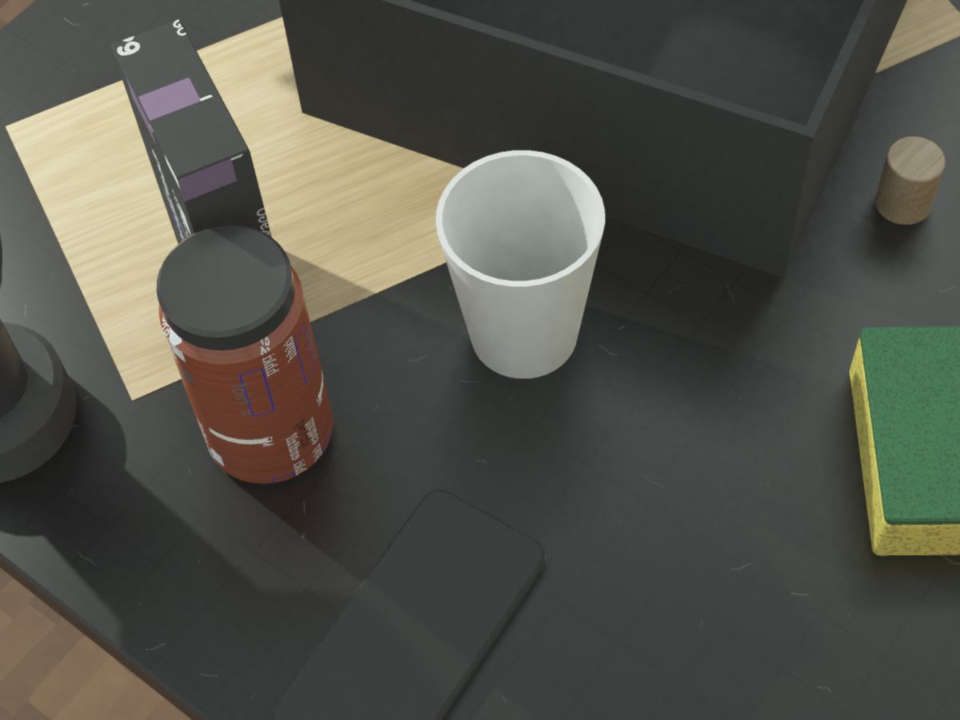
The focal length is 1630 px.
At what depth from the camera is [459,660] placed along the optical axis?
774 millimetres

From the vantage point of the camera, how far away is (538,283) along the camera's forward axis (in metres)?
0.769

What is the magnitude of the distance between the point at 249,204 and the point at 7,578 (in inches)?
43.36

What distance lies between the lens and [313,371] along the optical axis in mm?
786

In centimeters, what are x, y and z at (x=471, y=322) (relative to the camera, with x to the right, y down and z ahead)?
(-0.4, -1.9, 83.2)

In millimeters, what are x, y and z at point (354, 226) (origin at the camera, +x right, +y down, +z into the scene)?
(-71, -76, 921)

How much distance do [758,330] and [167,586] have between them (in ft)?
1.103

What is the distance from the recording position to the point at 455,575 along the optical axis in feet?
2.616

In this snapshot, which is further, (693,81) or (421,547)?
(693,81)

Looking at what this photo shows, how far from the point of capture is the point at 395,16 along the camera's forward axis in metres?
0.854

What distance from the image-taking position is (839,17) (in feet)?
3.232

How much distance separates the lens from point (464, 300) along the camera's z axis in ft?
2.667

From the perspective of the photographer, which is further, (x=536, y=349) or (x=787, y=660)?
(x=536, y=349)

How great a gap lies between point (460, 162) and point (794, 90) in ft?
0.662

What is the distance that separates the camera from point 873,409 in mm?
799

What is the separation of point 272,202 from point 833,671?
0.405 m
